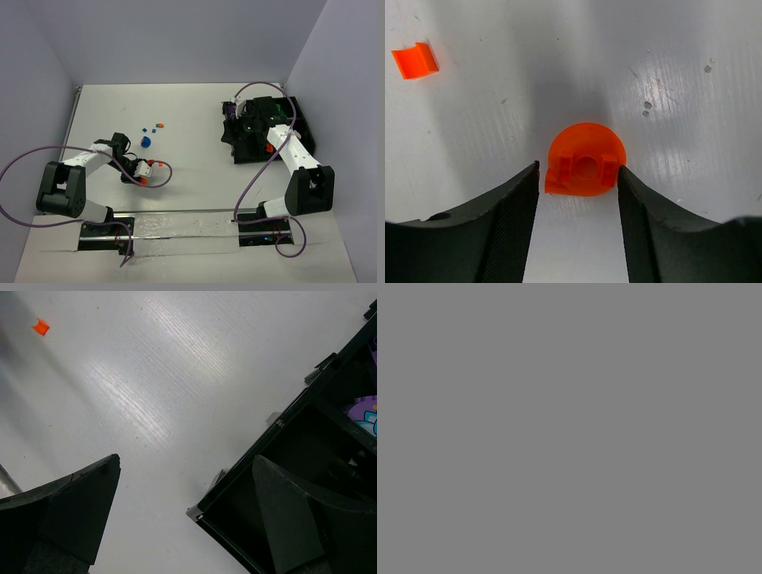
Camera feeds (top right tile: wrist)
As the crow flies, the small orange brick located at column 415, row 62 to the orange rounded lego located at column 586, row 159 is 110 millimeters.
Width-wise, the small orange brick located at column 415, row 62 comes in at 19 millimeters.
